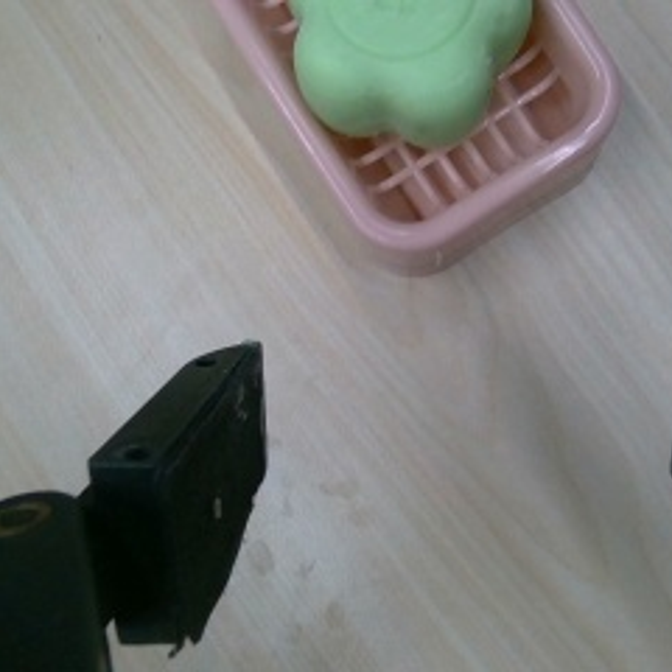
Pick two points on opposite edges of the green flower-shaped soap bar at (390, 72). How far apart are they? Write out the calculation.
True size ≈ 5.1 cm
Edge pixels: (298, 72), (497, 72)
Size in pixels = 497 - 298 = 199 px
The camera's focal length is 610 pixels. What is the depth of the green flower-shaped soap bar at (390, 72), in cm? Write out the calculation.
Distance = focal length · true size / size in pixels = 610 · 5.1 / 199 = 15.6 cm
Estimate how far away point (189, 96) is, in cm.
20.6
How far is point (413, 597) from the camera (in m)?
0.191
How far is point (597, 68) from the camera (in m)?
0.164
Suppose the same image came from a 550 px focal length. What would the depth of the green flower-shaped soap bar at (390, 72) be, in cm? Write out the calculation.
Distance = focal length · true size / size in pixels = 550 · 5.1 / 199 = 14.1 cm
